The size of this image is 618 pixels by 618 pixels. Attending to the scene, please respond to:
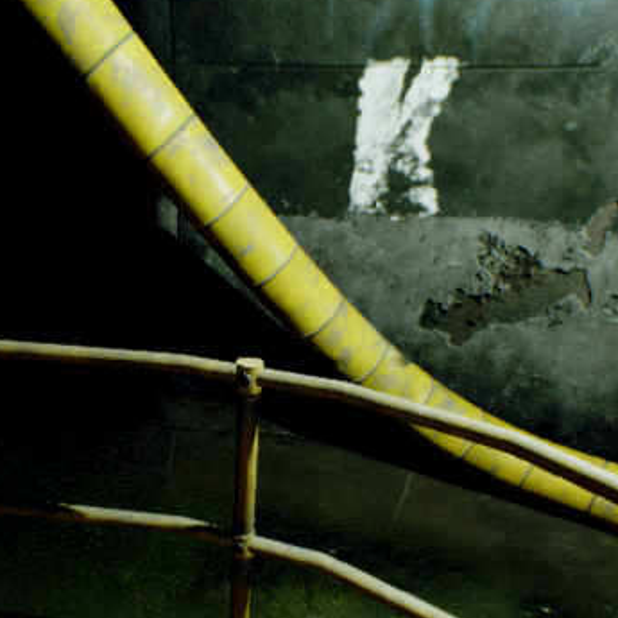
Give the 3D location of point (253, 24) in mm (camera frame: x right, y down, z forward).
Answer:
(-396, -1789, 4048)

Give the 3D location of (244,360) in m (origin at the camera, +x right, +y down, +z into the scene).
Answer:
(-0.16, 0.14, 1.40)

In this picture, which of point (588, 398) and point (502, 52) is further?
point (588, 398)

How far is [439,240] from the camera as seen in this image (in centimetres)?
441

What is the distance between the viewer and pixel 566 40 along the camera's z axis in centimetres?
386

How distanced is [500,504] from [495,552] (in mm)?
421

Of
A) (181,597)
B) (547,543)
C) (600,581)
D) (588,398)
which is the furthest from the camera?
(588,398)

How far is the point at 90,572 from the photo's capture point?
3570mm

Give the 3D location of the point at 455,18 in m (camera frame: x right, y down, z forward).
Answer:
(0.85, -1.70, 3.94)

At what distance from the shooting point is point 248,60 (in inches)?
164

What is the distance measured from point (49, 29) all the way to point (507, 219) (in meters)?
3.04

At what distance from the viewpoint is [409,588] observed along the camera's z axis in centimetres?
358

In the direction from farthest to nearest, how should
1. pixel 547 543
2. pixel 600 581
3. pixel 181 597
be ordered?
pixel 547 543 > pixel 600 581 > pixel 181 597

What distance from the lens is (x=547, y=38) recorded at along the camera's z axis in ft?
12.7

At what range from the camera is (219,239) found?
11.5 ft

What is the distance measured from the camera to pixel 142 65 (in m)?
3.13

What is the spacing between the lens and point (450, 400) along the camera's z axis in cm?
411

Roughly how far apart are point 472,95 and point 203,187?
6.27ft

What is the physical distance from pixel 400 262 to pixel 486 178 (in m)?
0.78

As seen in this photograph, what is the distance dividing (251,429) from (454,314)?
334 centimetres

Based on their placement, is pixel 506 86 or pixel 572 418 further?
pixel 572 418

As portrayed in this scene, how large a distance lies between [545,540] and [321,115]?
11.0 ft

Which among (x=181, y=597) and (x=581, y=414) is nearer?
(x=181, y=597)
